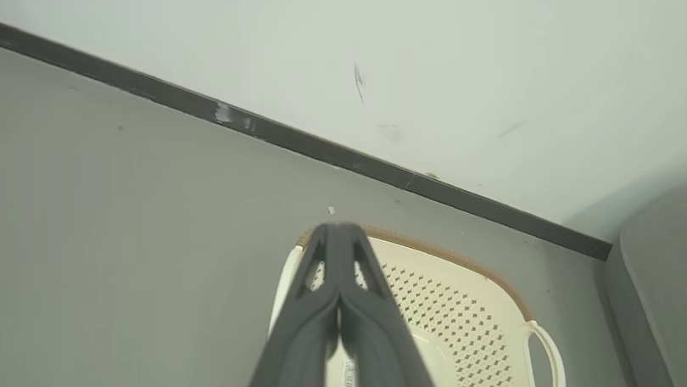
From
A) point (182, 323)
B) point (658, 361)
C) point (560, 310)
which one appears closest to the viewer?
point (182, 323)

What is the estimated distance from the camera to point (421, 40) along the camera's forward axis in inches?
21.62

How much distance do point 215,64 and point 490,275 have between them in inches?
19.04

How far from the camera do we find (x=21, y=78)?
2.000 feet

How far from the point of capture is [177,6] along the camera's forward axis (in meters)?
0.560

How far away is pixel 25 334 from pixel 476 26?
0.613 metres

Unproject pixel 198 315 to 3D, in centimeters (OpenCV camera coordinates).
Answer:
(-16.7, 14.1, 47.8)

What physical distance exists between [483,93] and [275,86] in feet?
1.018

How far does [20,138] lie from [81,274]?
23.3 centimetres

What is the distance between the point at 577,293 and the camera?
716 millimetres

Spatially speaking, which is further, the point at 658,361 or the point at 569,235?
the point at 569,235

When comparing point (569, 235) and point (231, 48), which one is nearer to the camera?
point (231, 48)

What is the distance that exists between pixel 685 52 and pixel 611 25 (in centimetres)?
10.6

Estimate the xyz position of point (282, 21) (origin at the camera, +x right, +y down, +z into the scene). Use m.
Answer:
(-0.083, -0.232, 0.557)

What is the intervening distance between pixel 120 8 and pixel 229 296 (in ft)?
1.418

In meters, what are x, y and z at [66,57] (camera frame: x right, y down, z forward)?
(-0.438, -0.214, 0.637)

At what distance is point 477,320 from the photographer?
505 mm

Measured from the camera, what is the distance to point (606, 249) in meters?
0.777

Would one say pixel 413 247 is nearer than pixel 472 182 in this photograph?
Yes

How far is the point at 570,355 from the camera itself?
2.047 ft

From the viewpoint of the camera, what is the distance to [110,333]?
17.04 inches

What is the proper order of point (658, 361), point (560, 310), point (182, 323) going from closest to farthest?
point (182, 323) → point (658, 361) → point (560, 310)

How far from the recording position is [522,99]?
0.589 metres
